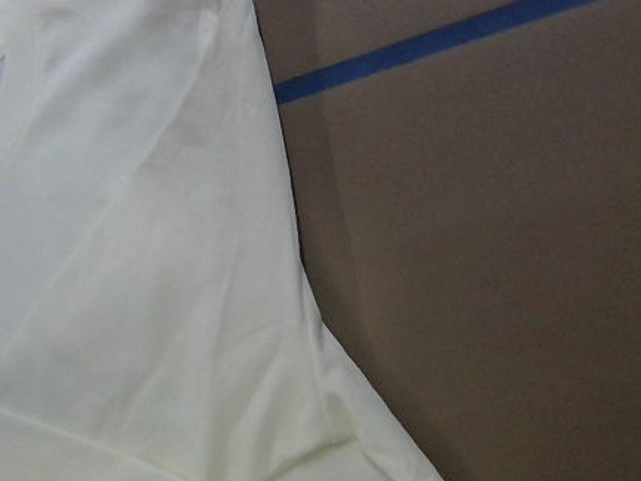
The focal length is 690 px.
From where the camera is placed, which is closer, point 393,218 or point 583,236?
point 583,236

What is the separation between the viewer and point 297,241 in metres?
0.320

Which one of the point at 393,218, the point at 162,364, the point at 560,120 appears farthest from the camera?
the point at 162,364

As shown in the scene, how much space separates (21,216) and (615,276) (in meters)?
0.293

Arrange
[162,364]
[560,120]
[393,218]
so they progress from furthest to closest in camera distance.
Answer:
1. [162,364]
2. [393,218]
3. [560,120]

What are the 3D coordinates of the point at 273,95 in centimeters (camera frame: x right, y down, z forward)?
(-2.2, -6.8, 31.9)

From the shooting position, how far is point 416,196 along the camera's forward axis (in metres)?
0.308

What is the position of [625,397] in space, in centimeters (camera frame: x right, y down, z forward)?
(12.4, 6.4, 29.2)

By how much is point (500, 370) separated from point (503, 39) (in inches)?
5.55

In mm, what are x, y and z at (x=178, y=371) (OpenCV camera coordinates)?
(-71, 66, 342)

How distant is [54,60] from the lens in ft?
1.154

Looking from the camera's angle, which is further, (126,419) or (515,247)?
(126,419)

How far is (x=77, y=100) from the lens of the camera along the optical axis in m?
0.349

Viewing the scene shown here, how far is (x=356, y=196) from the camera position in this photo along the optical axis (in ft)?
1.035

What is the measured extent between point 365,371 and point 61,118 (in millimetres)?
203

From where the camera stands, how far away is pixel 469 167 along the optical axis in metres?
0.301

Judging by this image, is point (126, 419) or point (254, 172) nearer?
point (254, 172)

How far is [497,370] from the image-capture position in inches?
11.99

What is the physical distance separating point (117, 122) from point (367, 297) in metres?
0.153

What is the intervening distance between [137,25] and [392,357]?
0.670 feet

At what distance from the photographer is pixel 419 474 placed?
314mm

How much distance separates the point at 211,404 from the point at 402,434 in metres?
0.094

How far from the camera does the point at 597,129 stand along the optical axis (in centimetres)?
28.7
